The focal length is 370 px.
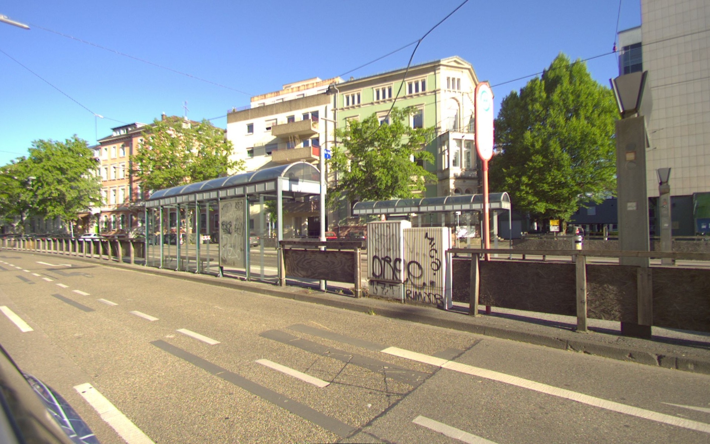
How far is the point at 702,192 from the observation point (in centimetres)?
2891

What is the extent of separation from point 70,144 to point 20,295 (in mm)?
56635

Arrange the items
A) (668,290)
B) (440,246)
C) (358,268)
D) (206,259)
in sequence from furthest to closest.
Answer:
(206,259) → (358,268) → (440,246) → (668,290)

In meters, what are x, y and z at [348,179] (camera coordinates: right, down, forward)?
(-0.09, -3.48, 32.01)

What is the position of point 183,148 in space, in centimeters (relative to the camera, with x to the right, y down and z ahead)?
(-1945, -820, 4333)

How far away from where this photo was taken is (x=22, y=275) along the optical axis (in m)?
12.9

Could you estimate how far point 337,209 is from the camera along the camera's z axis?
31.6 m

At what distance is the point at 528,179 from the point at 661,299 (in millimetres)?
24833

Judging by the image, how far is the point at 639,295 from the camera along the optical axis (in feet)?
14.3

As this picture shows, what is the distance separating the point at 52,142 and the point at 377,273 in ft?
205

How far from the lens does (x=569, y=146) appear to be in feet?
84.0

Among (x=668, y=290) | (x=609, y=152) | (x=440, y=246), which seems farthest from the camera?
(x=609, y=152)

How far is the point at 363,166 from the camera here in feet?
98.5

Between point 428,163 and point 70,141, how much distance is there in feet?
170

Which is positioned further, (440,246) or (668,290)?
(440,246)

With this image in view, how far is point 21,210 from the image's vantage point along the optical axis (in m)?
58.7

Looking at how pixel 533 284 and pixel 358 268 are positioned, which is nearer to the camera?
pixel 533 284

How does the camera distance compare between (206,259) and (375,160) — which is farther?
(375,160)

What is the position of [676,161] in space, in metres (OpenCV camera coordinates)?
(26.56, -4.70, 29.96)

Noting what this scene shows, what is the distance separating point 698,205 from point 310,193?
114 feet

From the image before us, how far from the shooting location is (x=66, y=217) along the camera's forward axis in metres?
53.1

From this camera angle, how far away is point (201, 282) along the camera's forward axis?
10.3 m

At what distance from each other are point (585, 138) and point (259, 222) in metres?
25.0
